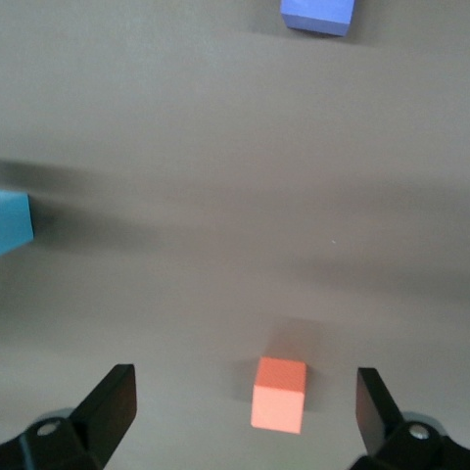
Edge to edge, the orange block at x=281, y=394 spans 6.4 centimeters.
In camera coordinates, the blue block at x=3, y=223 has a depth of 43.1 centimeters.
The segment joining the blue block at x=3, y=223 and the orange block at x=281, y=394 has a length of 38.1 centimeters.
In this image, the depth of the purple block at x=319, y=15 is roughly 31.8 centimeters.
